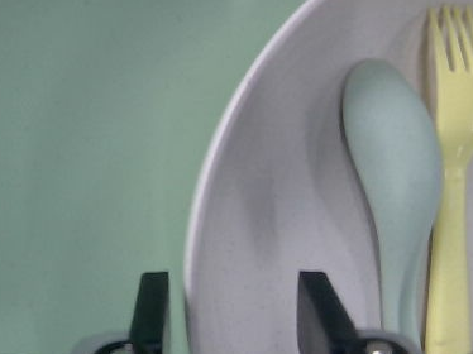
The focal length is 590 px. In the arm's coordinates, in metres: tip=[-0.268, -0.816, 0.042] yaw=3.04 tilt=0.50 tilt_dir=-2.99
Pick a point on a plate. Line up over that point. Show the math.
Plate: at (280, 210)
Where the gripper would land: (236, 310)
Offset right in the image ≈ 0.032 m
Offset up in the image ≈ 0.021 m
Image right, in the arm's axes = (cos(yaw), sin(yaw)) = (cos(3.04), sin(3.04)) = (-0.995, 0.101)
Image up, in the arm's axes = (-sin(yaw), cos(yaw)) = (-0.101, -0.995)
Move = offset right × image right + offset up × image up = 0.032 × (-0.995, 0.101) + 0.021 × (-0.101, -0.995) = (-0.034, -0.018) m
Target = tip + move = (-0.268, -0.816) + (-0.034, -0.018) = (-0.302, -0.834) m
Length of the move = √((-0.034)² + (-0.018)²) = 0.038 m
Already lined up (within 0.02 m)? 0.038 ≥ 0.02, so no
